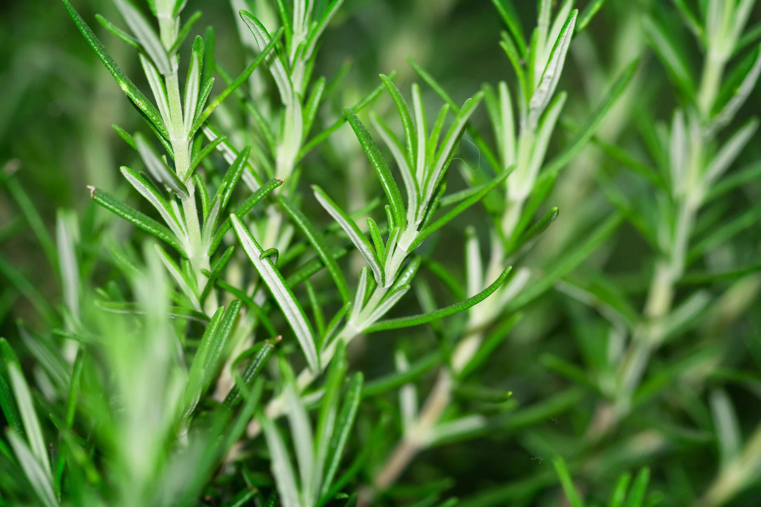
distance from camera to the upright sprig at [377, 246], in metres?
about 0.130 metres
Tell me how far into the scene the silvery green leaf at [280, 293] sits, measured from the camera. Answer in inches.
about 5.2 inches
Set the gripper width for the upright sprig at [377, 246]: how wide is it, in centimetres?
about 4.0 centimetres
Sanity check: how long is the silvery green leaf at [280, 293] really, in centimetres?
about 2.7 centimetres
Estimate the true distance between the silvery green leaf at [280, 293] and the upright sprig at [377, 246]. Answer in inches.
about 0.6 inches
